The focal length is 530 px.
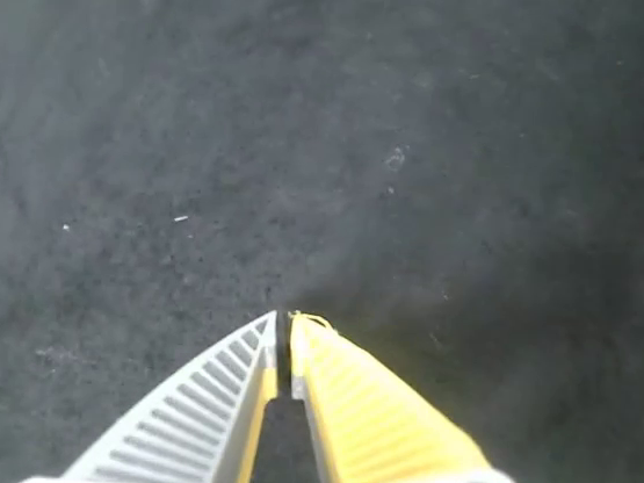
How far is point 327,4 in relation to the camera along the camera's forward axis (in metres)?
0.123

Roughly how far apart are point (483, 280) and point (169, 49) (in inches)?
3.70

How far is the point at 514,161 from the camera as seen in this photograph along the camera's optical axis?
0.427 feet

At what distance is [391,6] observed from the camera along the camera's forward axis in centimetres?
12.3

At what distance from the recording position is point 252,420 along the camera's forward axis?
0.103 metres

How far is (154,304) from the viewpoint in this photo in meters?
0.132

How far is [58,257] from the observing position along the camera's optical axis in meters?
0.129

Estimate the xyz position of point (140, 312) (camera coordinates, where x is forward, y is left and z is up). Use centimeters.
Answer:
(13.2, 4.6, -1.8)

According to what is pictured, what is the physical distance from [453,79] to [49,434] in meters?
0.135

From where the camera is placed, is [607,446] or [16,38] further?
[607,446]

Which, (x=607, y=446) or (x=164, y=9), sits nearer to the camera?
(x=164, y=9)

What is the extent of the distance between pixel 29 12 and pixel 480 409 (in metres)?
0.146

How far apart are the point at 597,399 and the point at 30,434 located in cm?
14.9

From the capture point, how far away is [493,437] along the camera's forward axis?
141mm

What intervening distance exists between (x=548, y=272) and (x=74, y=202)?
118 mm

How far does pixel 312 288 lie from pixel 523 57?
7.5cm

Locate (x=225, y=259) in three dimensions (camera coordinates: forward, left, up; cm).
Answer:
(13.1, 2.4, -0.4)

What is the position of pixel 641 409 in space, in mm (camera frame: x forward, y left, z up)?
(142, -85, -45)

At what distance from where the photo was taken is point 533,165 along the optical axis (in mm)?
131

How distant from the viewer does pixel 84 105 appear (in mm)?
124
